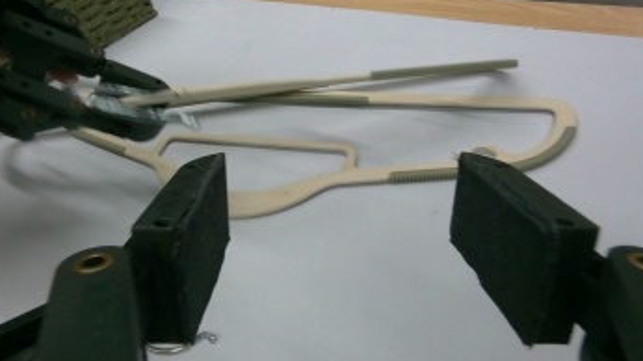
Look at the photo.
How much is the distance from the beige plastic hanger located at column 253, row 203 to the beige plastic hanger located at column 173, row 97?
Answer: 3.2 inches or so.
